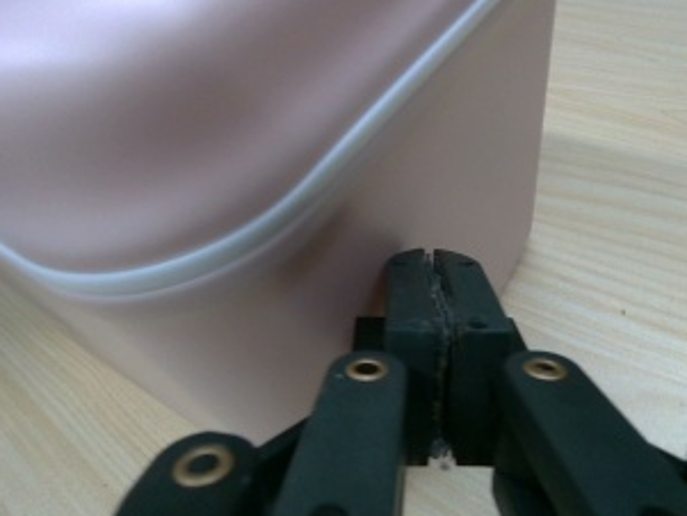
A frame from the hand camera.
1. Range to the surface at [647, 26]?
roughly 31.6 cm
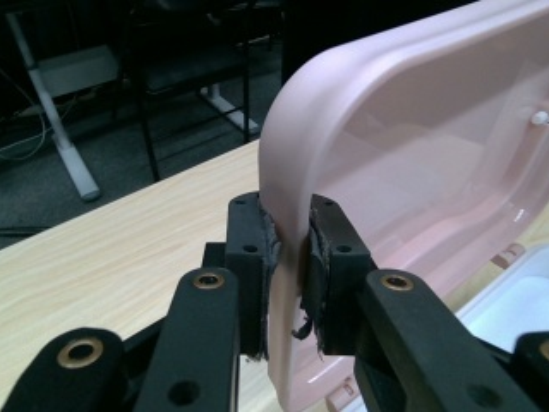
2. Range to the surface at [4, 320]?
roughly 33.6 cm
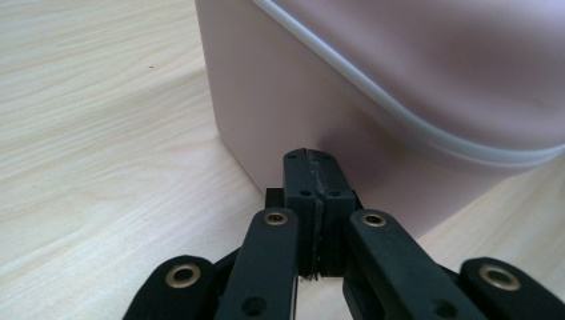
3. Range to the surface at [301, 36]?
roughly 8.0 cm
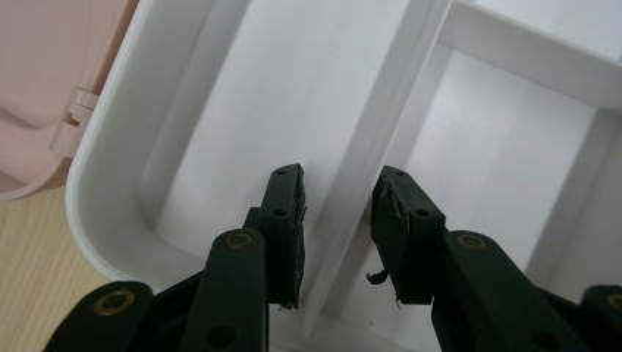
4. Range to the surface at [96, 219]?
roughly 10.0 cm
